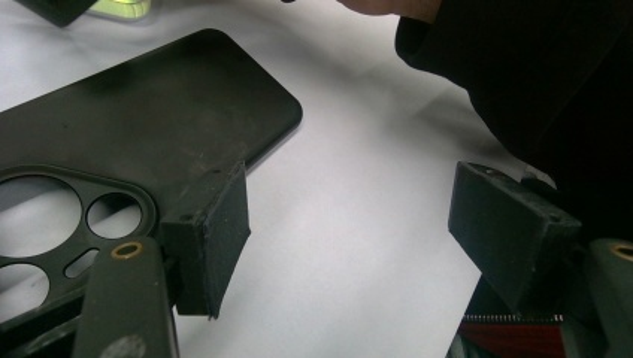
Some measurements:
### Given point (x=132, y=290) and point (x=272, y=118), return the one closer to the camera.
Point (x=132, y=290)

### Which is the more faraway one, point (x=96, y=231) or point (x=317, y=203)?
Point (x=317, y=203)

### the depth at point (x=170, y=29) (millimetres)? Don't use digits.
One hundred eighty-seven millimetres

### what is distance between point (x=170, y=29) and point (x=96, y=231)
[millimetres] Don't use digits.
One hundred twenty-three millimetres

